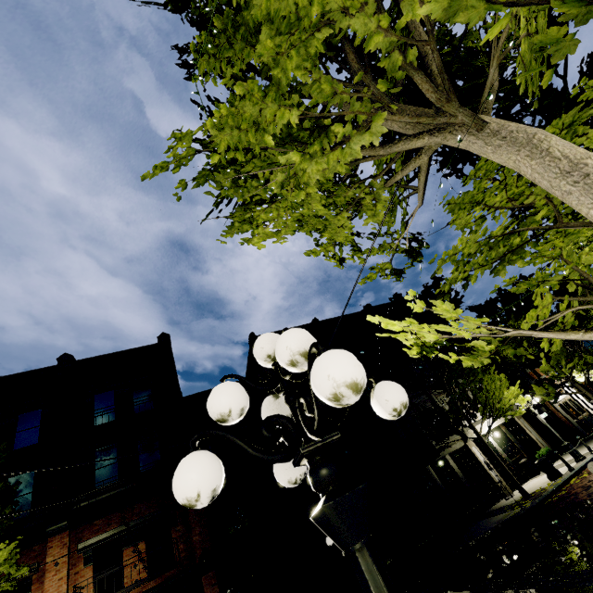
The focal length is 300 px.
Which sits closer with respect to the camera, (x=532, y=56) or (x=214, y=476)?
(x=214, y=476)

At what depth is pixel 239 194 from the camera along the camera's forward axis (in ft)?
12.6

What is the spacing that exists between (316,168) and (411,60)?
101 cm

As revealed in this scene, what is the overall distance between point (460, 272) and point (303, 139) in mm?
2121

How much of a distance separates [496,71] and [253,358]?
20.0 m

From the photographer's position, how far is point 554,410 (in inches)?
851

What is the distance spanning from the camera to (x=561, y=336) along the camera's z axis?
86.1 inches

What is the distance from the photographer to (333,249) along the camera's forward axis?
5.27m

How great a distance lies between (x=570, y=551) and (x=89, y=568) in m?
15.8

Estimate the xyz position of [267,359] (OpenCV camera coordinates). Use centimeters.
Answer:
(-20, 43, 202)

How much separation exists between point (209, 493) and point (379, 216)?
11.8ft

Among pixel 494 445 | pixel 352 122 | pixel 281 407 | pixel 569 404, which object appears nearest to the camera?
pixel 281 407

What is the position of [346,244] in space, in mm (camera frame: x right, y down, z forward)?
(809, -855, 4840)

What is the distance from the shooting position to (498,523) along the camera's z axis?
12.5m

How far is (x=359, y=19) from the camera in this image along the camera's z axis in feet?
7.27

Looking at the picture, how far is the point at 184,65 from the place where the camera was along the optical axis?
5387 millimetres

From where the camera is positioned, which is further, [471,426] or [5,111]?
[5,111]

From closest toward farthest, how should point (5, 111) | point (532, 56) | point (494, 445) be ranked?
1. point (532, 56)
2. point (494, 445)
3. point (5, 111)

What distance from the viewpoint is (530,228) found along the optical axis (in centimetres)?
253

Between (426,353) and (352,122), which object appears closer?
(426,353)

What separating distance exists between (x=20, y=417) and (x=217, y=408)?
63.2ft

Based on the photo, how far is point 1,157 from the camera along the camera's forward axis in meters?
78.6

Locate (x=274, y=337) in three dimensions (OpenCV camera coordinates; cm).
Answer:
(-15, 29, 207)
